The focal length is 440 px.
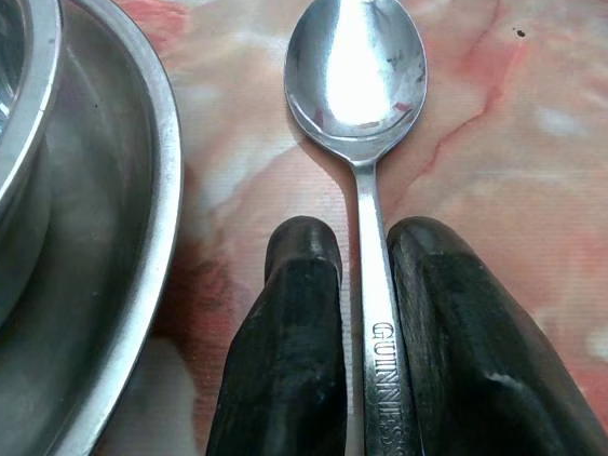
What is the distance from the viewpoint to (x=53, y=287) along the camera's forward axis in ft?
0.311

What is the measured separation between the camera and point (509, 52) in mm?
138

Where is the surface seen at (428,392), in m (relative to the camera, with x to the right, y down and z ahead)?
(0.020, 0.026, 0.069)

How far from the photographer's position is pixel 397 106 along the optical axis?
12.6 cm

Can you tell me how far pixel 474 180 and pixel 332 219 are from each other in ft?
0.125

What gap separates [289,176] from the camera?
0.114m

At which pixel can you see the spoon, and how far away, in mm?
[356,67], 129 mm

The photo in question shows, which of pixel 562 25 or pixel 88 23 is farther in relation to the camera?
pixel 562 25

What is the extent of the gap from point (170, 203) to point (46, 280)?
42 millimetres

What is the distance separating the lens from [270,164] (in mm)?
115

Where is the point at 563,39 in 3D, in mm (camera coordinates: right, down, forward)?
(84, -61, 142)

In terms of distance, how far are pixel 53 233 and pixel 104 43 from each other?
4.5 cm

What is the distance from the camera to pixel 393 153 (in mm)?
124

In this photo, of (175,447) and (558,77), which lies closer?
(175,447)

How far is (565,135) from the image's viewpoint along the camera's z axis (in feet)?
0.398

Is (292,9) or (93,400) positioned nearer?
(93,400)

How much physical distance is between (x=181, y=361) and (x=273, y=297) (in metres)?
0.033

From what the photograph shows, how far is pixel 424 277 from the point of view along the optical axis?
0.075 meters
